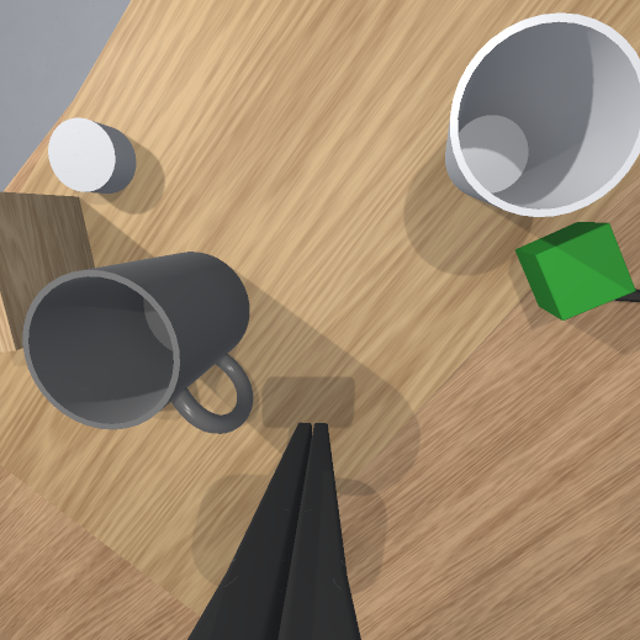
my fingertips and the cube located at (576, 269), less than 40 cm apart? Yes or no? Yes
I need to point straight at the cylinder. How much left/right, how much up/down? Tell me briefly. Translate 14.7 cm to the left and 10.7 cm up.
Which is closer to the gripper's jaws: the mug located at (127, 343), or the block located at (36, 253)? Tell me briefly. I'd say the mug.
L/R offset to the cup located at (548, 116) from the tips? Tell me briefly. Approximately 11.5 cm to the right.
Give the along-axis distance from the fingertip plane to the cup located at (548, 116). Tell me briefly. 10.9 cm.
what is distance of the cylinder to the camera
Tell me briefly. 26.4 cm.
